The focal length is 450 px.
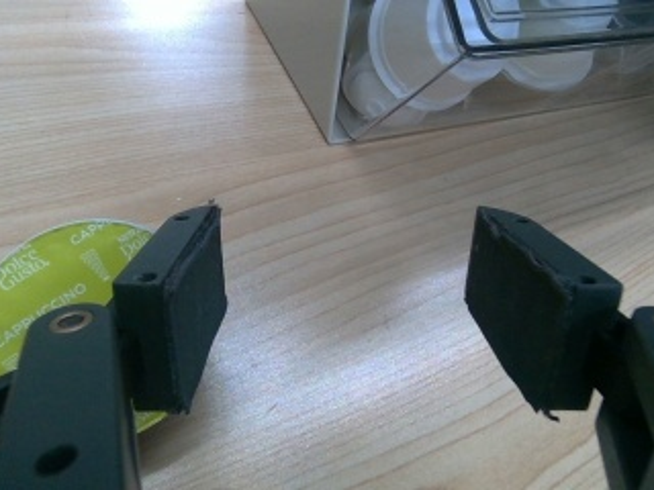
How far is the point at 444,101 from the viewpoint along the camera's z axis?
17.8cm

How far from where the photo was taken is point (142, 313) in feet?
0.241

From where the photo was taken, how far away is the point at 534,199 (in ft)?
0.705

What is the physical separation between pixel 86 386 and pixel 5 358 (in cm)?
4.8

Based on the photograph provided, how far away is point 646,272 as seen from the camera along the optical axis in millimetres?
203

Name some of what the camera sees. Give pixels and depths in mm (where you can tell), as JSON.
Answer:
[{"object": "yellow-green capsule", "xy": [54, 284], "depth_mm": 108}, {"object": "clear organiser", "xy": [499, 62]}]

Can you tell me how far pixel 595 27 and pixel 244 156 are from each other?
138 mm

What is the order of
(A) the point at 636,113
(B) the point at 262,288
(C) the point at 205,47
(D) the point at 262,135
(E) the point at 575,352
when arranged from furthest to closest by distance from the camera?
(A) the point at 636,113 > (C) the point at 205,47 > (D) the point at 262,135 > (B) the point at 262,288 > (E) the point at 575,352

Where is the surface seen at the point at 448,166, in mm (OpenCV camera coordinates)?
(59, -38, 216)

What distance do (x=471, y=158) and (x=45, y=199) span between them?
0.617 feet

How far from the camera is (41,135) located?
0.177m

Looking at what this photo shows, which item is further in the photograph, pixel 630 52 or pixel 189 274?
pixel 630 52

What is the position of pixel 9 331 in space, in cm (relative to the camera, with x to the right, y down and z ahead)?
(-6.9, 1.9, 9.5)

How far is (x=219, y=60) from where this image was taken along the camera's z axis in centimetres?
22.6

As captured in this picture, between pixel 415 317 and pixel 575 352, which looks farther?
pixel 415 317

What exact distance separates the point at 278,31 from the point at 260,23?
28 millimetres

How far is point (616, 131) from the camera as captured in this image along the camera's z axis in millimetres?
263

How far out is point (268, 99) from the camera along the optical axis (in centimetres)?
21.7
